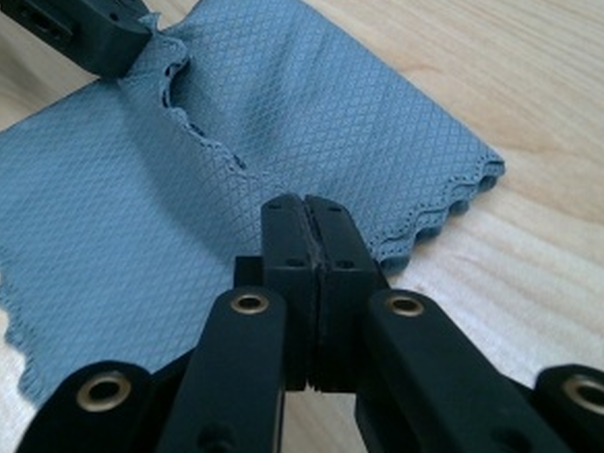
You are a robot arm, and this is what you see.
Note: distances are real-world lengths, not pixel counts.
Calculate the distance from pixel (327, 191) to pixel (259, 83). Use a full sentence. Measured point to point, pixel (327, 191) and pixel (259, 83) are 1.7 in apart.
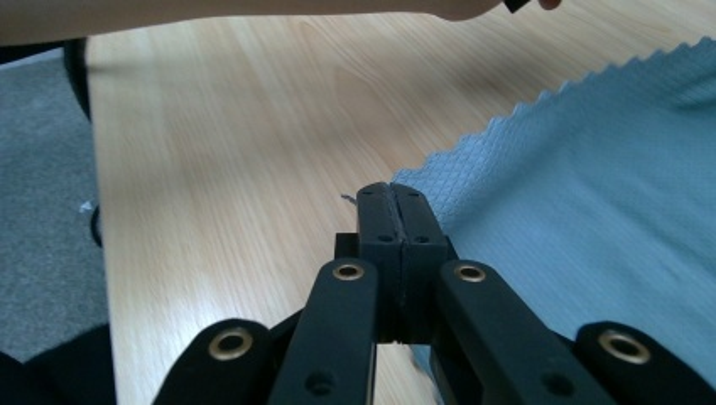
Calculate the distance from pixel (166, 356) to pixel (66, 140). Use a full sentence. Measured point to point, pixel (166, 356) and pixel (66, 140) are 50.7 in apart.
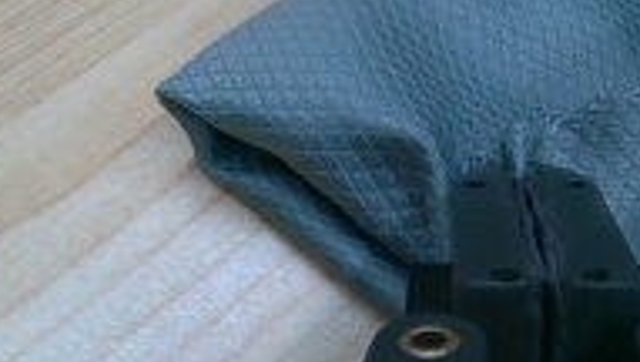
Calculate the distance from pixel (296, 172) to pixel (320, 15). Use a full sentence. Measured point to point, pixel (296, 172) and pixel (320, 15) are 1.0 in apart.
